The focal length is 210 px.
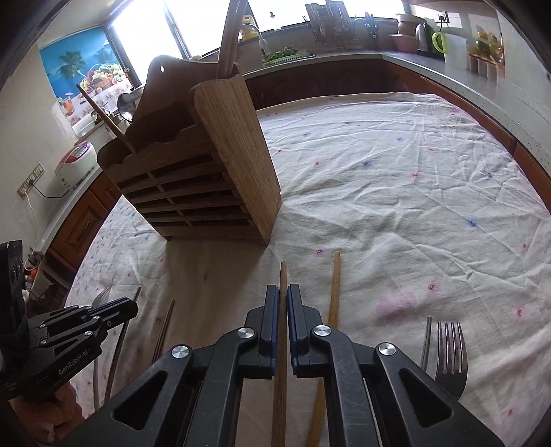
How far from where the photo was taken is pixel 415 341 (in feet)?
0.34

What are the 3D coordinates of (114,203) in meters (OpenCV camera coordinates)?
(-0.888, -0.177, 0.871)

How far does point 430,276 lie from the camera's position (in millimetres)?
123

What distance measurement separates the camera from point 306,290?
0.15 meters

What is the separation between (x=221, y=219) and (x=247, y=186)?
38 mm

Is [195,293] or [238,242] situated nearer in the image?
[195,293]

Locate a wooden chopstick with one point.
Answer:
(283, 275)

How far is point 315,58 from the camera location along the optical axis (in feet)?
2.55

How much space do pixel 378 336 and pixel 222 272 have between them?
5.35 inches

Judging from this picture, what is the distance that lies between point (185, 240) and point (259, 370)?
7.59 inches

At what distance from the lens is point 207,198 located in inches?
6.11

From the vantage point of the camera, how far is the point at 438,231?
0.14 metres

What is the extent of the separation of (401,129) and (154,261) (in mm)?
377

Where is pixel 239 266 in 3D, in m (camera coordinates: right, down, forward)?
(-0.035, 0.027, 0.179)

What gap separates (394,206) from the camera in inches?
6.72

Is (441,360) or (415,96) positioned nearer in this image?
(441,360)

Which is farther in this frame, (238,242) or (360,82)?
(360,82)

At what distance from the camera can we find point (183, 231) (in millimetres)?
206
